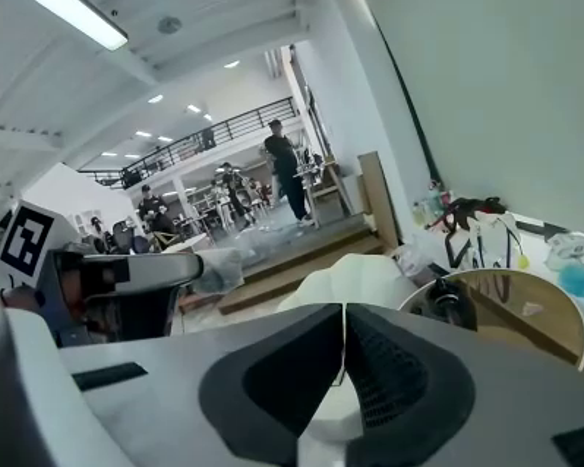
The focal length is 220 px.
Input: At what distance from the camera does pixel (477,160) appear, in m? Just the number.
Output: 0.84
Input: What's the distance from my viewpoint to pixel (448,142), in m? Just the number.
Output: 1.02
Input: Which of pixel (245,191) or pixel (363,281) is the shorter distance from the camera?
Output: pixel (363,281)
